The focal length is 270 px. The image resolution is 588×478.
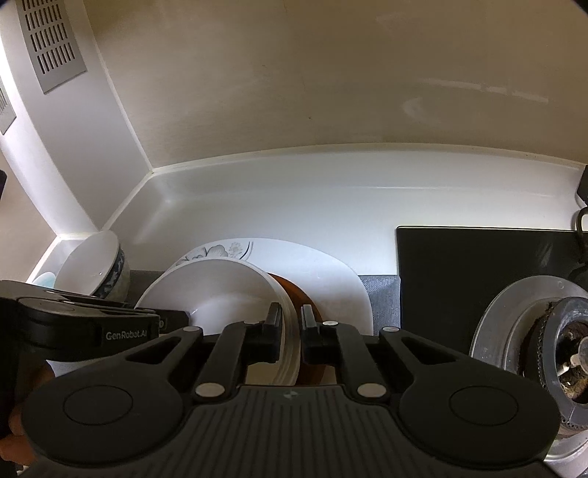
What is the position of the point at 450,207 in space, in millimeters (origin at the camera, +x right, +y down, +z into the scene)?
(182, -42, 282)

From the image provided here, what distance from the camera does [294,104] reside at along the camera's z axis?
0.946ft

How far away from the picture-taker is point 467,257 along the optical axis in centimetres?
22.8

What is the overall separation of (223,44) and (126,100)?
17.7 cm

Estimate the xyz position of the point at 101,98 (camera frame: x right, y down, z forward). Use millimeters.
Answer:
(-271, -204, 274)

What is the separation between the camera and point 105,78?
0.269 meters

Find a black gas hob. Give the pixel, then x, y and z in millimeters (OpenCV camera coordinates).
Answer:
[477,265], at (174, 20, 220)

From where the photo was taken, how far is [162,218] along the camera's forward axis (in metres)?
0.389

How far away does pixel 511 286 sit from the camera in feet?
0.626

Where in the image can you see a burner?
[551,341]

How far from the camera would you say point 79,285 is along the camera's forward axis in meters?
0.243

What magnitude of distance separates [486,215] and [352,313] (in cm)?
21.7

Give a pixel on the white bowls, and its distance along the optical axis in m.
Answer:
(220, 291), 0.181 m

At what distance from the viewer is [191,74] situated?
27.3 cm

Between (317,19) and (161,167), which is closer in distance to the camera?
(317,19)

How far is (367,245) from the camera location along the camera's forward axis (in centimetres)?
27.2

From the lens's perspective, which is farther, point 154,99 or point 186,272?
point 154,99

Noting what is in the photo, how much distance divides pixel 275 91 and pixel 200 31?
0.120 metres

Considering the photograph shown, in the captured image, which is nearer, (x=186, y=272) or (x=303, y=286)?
(x=186, y=272)

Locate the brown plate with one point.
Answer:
[297, 295]

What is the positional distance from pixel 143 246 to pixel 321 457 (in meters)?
0.383
